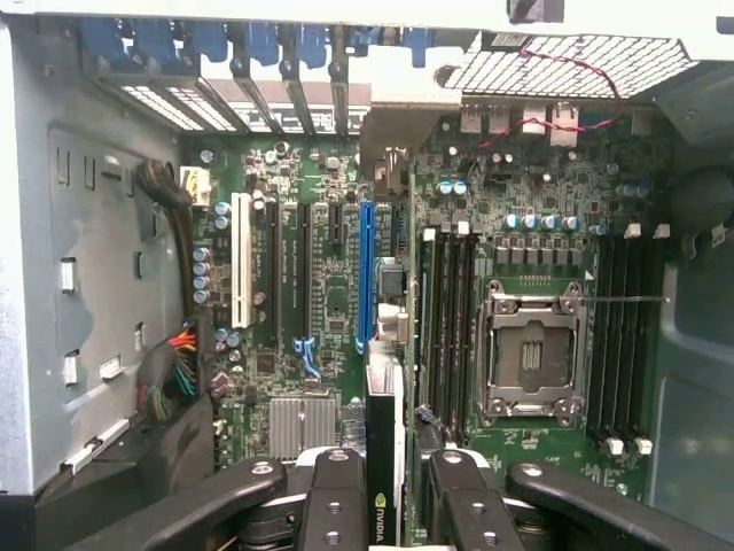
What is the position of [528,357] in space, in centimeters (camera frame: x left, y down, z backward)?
(-11.2, 5.3, -31.2)

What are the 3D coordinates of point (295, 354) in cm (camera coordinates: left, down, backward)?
(4.8, 5.0, -30.7)

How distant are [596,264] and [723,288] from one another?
0.232 feet

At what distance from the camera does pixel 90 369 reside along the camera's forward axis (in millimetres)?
198

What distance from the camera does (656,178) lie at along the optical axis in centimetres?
30.5

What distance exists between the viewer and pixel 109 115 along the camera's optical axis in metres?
0.207

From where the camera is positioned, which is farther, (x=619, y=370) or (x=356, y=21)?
(x=619, y=370)

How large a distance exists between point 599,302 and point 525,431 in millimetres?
103

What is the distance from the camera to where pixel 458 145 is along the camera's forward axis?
29.6 centimetres

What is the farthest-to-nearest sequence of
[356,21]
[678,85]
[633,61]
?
1. [678,85]
2. [633,61]
3. [356,21]

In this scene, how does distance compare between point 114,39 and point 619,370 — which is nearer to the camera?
point 114,39

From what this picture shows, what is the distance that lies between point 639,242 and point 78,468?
1.122 ft

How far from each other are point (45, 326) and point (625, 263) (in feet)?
1.085

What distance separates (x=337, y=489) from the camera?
92 mm

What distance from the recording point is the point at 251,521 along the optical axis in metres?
0.092

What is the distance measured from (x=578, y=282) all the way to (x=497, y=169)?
9.7 centimetres

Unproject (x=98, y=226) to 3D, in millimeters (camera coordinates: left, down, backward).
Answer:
(121, -24, -202)

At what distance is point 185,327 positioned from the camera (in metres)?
0.276

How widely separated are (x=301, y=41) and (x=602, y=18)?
107mm

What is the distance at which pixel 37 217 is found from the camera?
16.3 centimetres

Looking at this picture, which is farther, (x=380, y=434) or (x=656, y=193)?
(x=656, y=193)

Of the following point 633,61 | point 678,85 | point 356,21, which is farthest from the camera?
point 678,85

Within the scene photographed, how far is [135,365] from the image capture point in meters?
0.239
